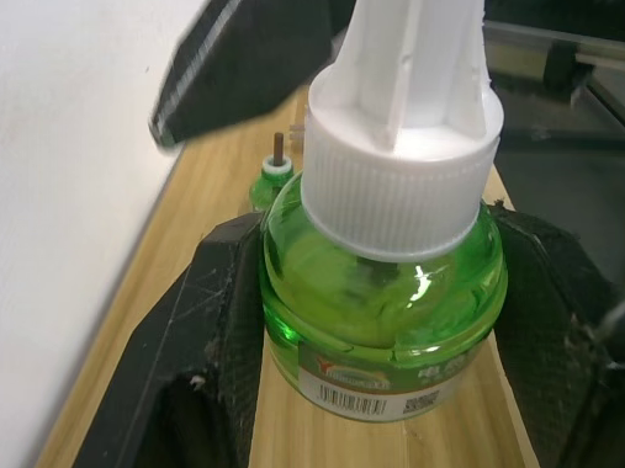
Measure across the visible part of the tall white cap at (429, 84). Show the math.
Actual span ~ 2.2 cm
Edge pixels: (322, 71), (492, 93)
Span in pixels = sqrt((492 - 322)**2 + (93 - 71)**2) = 171 px
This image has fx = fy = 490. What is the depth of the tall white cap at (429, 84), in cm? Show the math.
Depth = focal length * actual span / span in pixels = 490 * 2.2 / 171 = 6.3 cm
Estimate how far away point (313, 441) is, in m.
0.245
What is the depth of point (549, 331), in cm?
6.6
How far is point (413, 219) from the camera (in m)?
0.061
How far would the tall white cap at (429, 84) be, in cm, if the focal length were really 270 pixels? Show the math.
Depth = focal length * actual span / span in pixels = 270 * 2.2 / 171 = 3.5 cm
